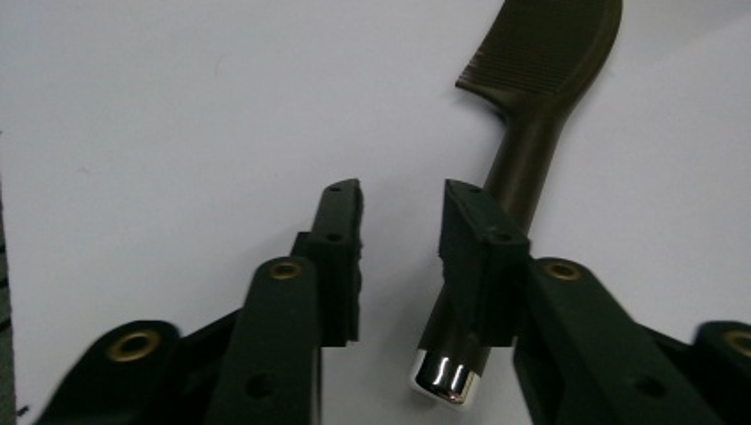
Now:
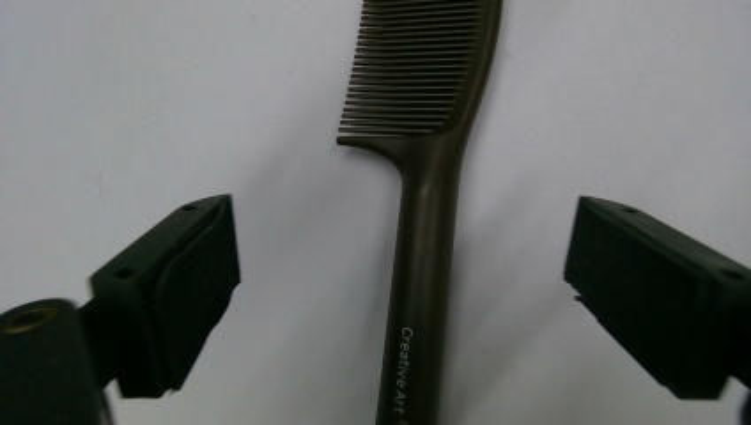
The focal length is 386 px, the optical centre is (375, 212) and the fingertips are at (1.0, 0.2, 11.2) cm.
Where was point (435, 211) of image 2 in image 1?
[535, 147]
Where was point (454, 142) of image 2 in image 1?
[562, 105]
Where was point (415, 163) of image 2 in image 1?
[523, 114]
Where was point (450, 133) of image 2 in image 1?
[562, 95]
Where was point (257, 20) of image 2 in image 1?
out of view
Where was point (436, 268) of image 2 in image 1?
[527, 184]
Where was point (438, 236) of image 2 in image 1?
[533, 163]
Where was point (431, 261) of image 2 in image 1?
[523, 178]
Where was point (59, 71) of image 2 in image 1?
out of view
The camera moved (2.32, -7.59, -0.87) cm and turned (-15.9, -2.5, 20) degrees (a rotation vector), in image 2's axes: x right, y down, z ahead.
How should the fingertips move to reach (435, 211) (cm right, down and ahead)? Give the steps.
Same point in image 1: (535, 147)
Lens distortion: small
Corrected for the turn = (535, 147) rotated by (15.9, 2.5, -20) degrees = (518, -36)
Disparity in y = -36 − 211 = -247 px
Pixels from centre = -36 − 212 = -248 px
Depth = (focal length × move down − pixels from centre × move ahead) ÷ disparity = (386 × (-7.59) − (-248) × (-0.87)) ÷ (-247) = (-2929.74 − 215.76) ÷ (-247) = -3145.5 ÷ (-247) = 12.7 cm
Right of the camera = (x − centre x) × depth ÷ focal length = (435 − 375) × 12.7 ÷ 386 = 2.0 cm
Down from the camera = (y − centre y) × depth ÷ focal length = (211 − 212) × 12.7 ÷ 386 = 0.0 cm
From the fingertips = (right, down, depth) − fingertips = (2.0, 0.0, 12.7) − (1.0, 0.2, 11.2) = (1.0, -0.2, 1.5) cm
Would the fingertips close on that exact spot? no
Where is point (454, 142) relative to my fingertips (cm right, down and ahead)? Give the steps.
Same point in image 1: (562, 105)
Lens distortion: small
Corrected for the turn = (562, 105) rotated by (15.9, 2.5, -20) degrees = (537, -101)
Disparity in y = -101 − 142 = -243 px
Pixels from centre = -101 − 212 = -313 px
Depth = (focal length × move down − pixels from centre × move ahead) ÷ disparity = (386 × (-7.59) − (-313) × (-0.87)) ÷ (-243) = (-2929.74 − 272.31) ÷ (-243) = -3202.05 ÷ (-243) = 13.2 cm
Right of the camera = (x − centre x) × depth ÷ focal length = (454 − 375) × 13.2 ÷ 386 = 2.7 cm
Down from the camera = (y − centre y) × depth ÷ focal length = (142 − 212) × 13.2 ÷ 386 = -2.4 cm
From the fingertips = (right, down, depth) − fingertips = (2.7, -2.4, 13.2) − (1.0, 0.2, 11.2) = (1.7, -2.6, 2.0) cm
Would the fingertips close on that exact spot? no
